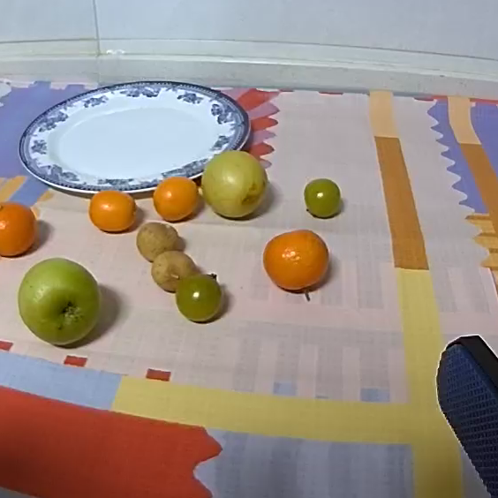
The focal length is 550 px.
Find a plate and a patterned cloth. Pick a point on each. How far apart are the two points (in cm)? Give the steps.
Plate: pixel (66, 153), depth ≈ 50.1 cm
Patterned cloth: pixel (296, 418), depth ≈ 25.8 cm
Difference across the image ≈ 23.3 cm
Depth difference = 50.1 - 25.8 = 24.3 cm
Straight-line distance = sqrt(difference across the image^2 + depth difference^2) = sqrt(23.3^2 + 24.3^2) = 33.7 cm
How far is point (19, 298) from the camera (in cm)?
29.3
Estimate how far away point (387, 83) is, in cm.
56.2
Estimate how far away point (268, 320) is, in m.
0.320
